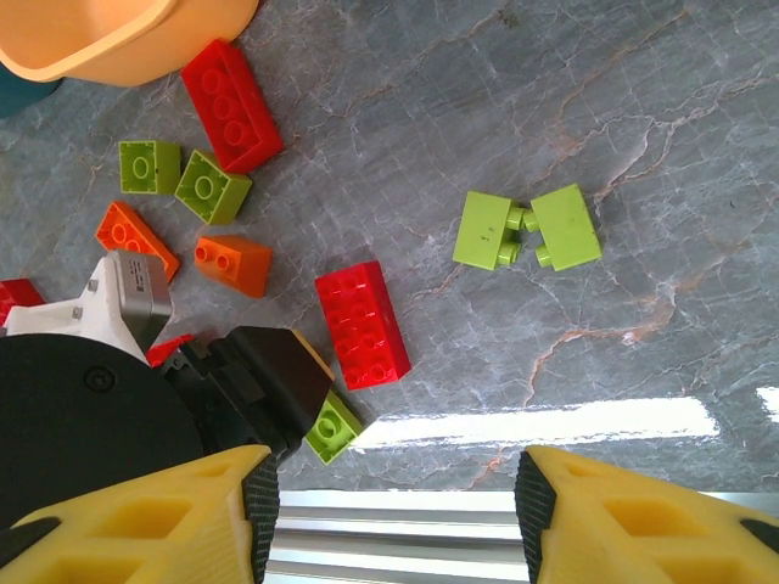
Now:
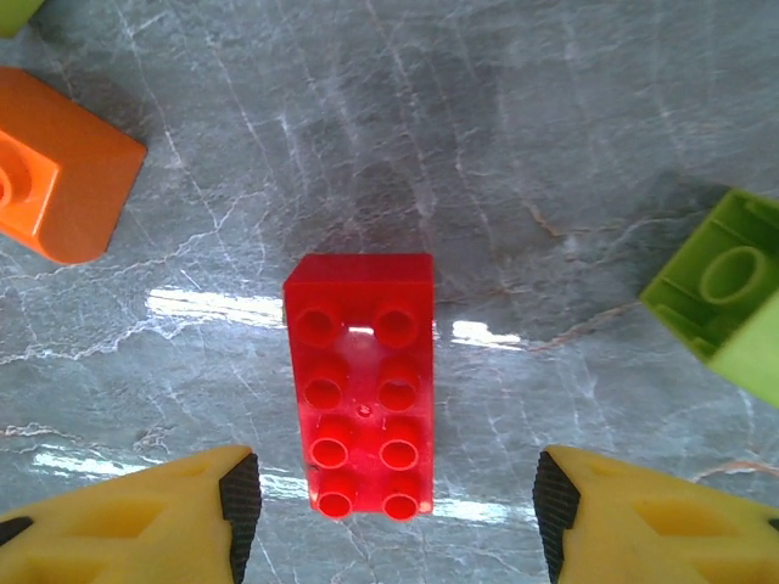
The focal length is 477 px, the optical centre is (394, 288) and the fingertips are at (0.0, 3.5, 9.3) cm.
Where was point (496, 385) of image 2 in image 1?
[425, 316]
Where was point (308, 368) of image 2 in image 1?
[328, 311]
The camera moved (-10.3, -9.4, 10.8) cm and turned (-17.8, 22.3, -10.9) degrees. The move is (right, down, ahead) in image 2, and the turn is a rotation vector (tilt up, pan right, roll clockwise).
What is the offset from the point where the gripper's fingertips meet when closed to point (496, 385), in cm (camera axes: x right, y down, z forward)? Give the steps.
Same point in image 1: (425, 316)
Lens distortion: small
With the camera's turn undone = (425, 316) rotated by (17.8, -22.3, 10.9) degrees = (240, 148)
Shift in x = 240 − 496 = -256 px
Pixels from centre = 240 − 394 = -154 px
Depth = (focal length × move right − pixels from centre × move ahead) ÷ shift = (477 × (-10.3) − (-154) × 10.8) ÷ (-256) = (-4913.1 − (-1663.2)) ÷ (-256) = -3249.9 ÷ (-256) = 12.7 cm
Right of the camera = (x − centre x) × depth ÷ focal length = (496 − 394) × 12.7 ÷ 477 = 2.7 cm
Down from the camera = (y − centre y) × depth ÷ focal length = (385 − 288) × 12.7 ÷ 477 = 2.6 cm
Offset = (right, down, depth) − fingertips = (2.7, 2.6, 12.7) − (0.0, 3.5, 9.3) = (2.7, -0.9, 3.4) cm
Between the fingers? no
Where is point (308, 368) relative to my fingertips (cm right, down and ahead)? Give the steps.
Same point in image 1: (328, 311)
Lens distortion: small
With the camera's turn undone = (328, 311) rotated by (17.8, -22.3, 10.9) degrees = (120, 114)
Shift in y = 114 − 368 = -254 px
Pixels from centre = 114 − 288 = -174 px
Depth = (focal length × move down − pixels from centre × move ahead) ÷ shift = (477 × (-9.4) − (-174) × 10.8) ÷ (-254) = (-4483.8 − (-1879.2)) ÷ (-254) = -2604.6 ÷ (-254) = 10.3 cm
Right of the camera = (x − centre x) × depth ÷ focal length = (308 − 394) × 10.3 ÷ 477 = -1.9 cm
Down from the camera = (y − centre y) × depth ÷ focal length = (368 − 288) × 10.3 ÷ 477 = 1.7 cm
Offset = (right, down, depth) − fingertips = (-1.9, 1.7, 10.3) − (0.0, 3.5, 9.3) = (-1.9, -1.8, 1.0) cm
Between the fingers? no
